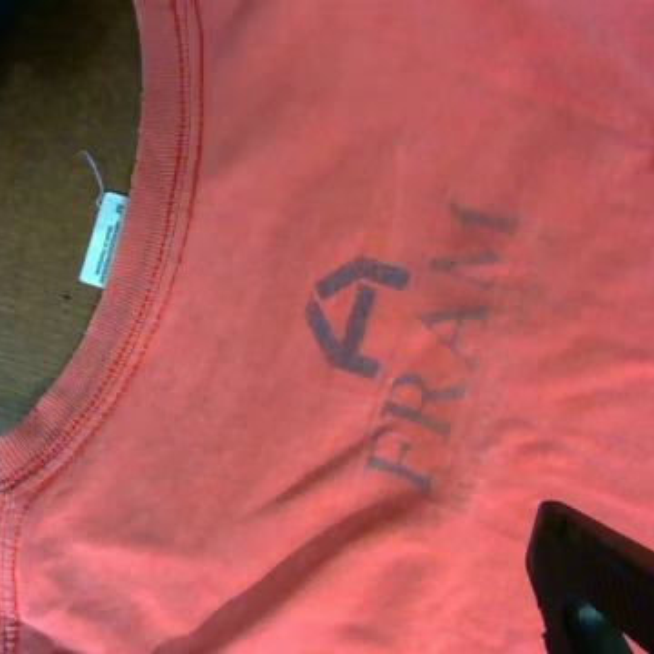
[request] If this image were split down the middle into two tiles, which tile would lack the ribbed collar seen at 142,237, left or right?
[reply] right
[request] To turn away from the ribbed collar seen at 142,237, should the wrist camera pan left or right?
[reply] right
